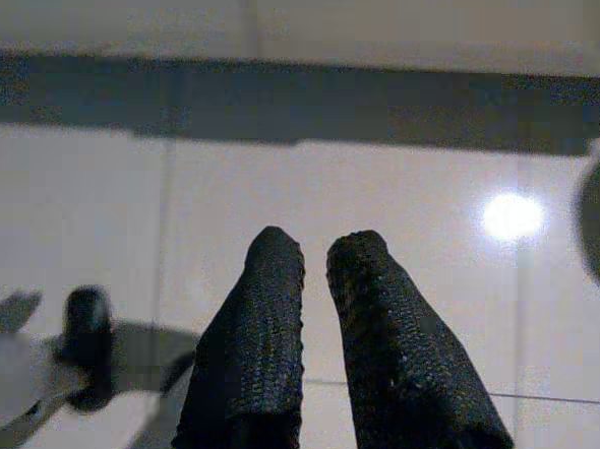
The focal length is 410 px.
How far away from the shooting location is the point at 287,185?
0.662 metres

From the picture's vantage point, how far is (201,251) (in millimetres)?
657

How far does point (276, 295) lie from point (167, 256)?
0.625 meters

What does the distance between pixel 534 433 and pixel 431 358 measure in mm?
742

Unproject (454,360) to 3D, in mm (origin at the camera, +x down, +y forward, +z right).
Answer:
(21, 64, 24)

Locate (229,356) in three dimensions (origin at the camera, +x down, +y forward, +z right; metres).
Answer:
(0.019, 0.061, -0.010)

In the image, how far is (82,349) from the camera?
2.055 ft

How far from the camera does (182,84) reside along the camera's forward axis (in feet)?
2.215

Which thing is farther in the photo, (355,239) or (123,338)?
(123,338)

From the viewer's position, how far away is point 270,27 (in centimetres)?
52.0

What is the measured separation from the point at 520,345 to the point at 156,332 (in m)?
0.571

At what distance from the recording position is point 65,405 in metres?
0.644

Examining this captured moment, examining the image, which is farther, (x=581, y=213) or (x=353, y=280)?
(x=581, y=213)

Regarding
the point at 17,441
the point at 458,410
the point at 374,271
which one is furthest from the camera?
the point at 17,441

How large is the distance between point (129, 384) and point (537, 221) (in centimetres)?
69.9

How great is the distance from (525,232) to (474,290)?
12.5 cm

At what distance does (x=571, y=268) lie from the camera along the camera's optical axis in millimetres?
658

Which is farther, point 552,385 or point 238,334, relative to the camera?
point 552,385

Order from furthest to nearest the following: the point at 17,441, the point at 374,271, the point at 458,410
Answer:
1. the point at 17,441
2. the point at 374,271
3. the point at 458,410

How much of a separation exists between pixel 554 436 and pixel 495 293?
23.2 centimetres

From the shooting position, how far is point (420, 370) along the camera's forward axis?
6.0 centimetres

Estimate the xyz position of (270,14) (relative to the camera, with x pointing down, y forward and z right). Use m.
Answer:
(-0.255, 0.491, -0.037)

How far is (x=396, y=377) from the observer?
0.061 m
